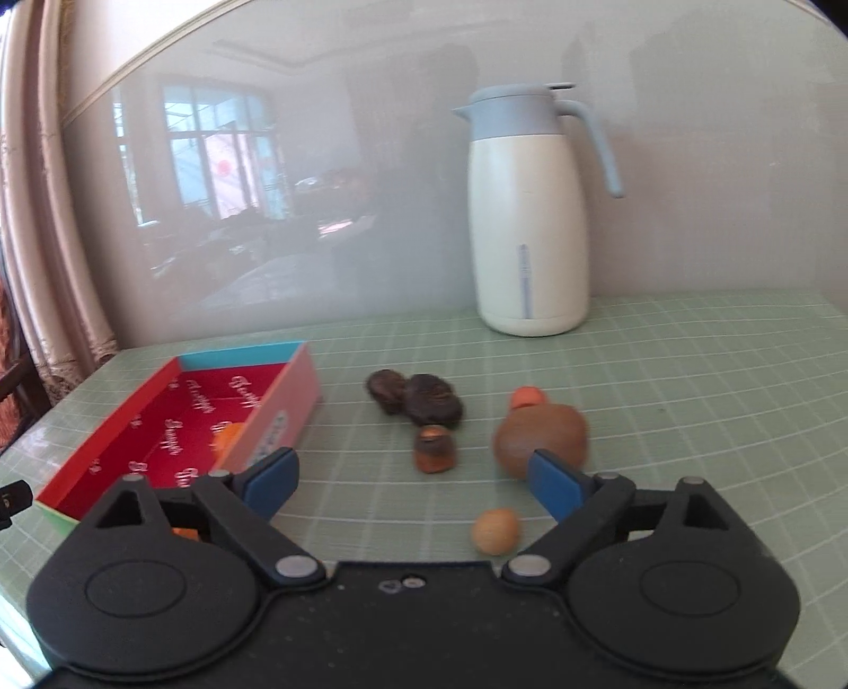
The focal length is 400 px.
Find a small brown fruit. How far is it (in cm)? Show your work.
Position in the image: (435, 451)
Edges: (434, 426), (434, 473)
Apparent size = 473 - 426 = 47 px
Actual size ≈ 3.2 cm
Distance from the camera = focal length × actual size / apparent size = 400 × 3.2 / 47 = 27.2 cm
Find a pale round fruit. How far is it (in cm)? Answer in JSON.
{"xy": [496, 530], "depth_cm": 18.4}
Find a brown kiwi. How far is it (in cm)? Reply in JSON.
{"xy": [541, 438], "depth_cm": 21.6}
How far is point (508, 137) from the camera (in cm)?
32.9
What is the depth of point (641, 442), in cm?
24.2
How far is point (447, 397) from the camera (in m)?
0.30
